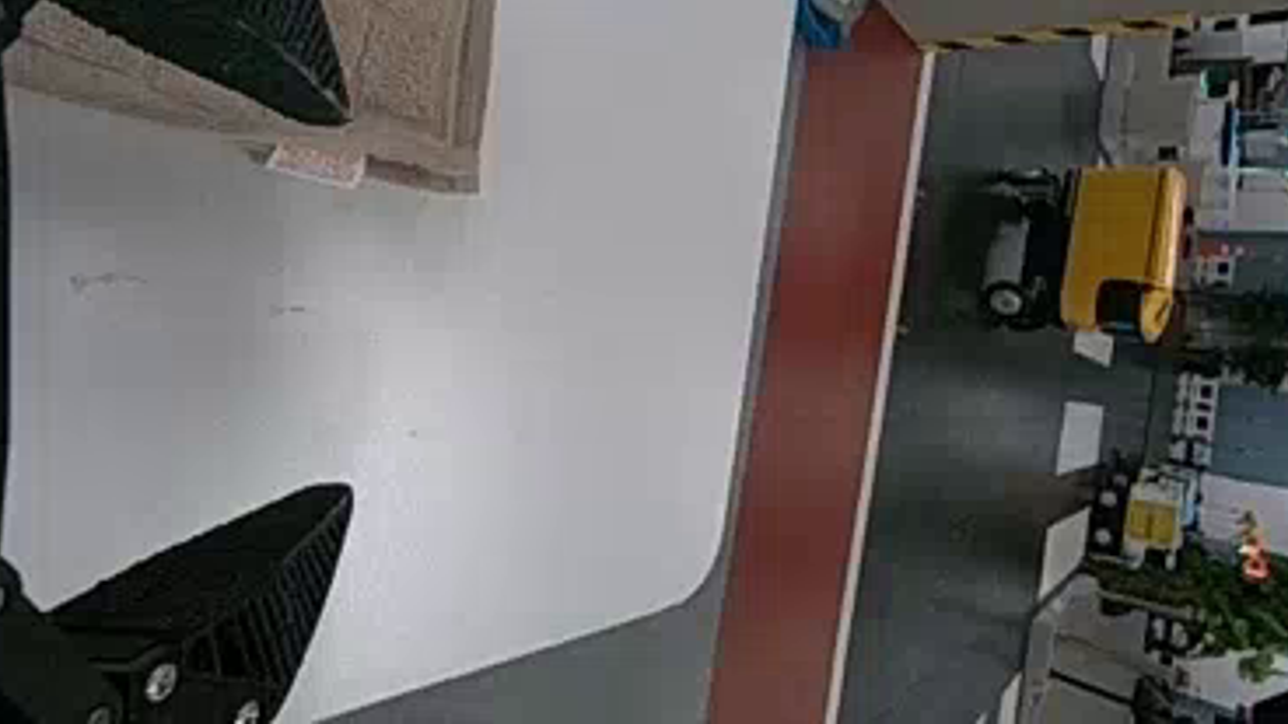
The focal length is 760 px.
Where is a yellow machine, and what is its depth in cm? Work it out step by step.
Pixel: (1083, 253)
Edge pixels: (1076, 326), (1092, 170)
Size in the image = √((1092 − 1076)² + (326 − 170)²) = 157 px
True size ≈ 72.9 cm
Depth = focal length × true size / size in the image = 760 × 72.9 / 157 = 352.9 cm
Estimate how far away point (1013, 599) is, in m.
5.00
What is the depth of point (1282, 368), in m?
11.60
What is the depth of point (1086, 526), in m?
7.06
